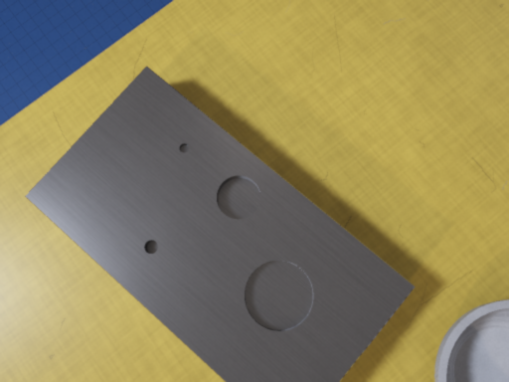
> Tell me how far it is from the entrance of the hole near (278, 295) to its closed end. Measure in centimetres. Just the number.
0.6
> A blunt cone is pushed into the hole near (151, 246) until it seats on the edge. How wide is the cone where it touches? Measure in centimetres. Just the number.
0.8
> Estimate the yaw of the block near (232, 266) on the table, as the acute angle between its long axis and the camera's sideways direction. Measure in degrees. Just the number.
41
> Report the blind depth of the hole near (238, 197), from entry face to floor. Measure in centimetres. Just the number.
0.8
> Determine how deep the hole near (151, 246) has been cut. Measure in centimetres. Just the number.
0.7
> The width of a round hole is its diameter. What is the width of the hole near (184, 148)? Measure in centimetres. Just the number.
0.6
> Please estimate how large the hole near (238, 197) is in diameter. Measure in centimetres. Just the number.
2.7
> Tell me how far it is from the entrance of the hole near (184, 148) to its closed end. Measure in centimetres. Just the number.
0.4
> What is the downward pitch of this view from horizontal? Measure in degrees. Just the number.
79
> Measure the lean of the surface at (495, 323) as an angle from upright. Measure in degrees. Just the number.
49
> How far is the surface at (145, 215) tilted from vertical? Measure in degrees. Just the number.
90
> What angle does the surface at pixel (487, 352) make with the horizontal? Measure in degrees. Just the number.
0
